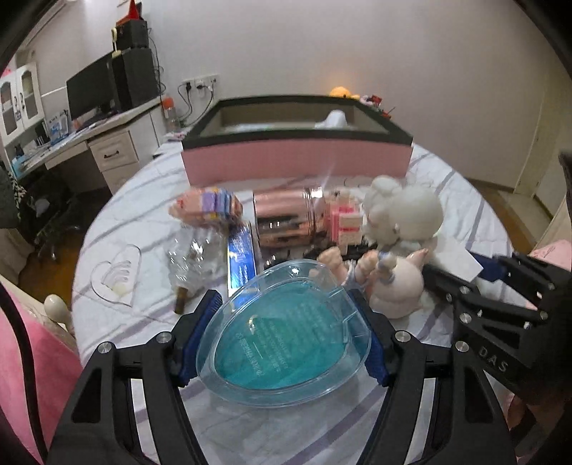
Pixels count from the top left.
Prompt: Let me know how far beyond the spot at pixel (151, 373) the spot at pixel (151, 77) sits along the viewing direction. (in centimeters) Number only.
Response: 84.1

Prompt: Let me know how far beyond the spot at pixel (339, 368) the spot at pixel (425, 297) sits along the viewing direction. (in centimeters) Number only.
Response: 5.7

Prompt: Let me know how far beyond the spot at pixel (190, 198) the spot at pixel (254, 79) sits along the viewing direction. (in centimeters) Number only.
Response: 94.0

Prompt: what depth is the spot at pixel (128, 300) at
(in centimeters) Number only.
Response: 13.4

Prompt: Calculate the distance from the spot at pixel (190, 198) to the spot at pixel (254, 79). (in centimeters) Number only.
Response: 132.3

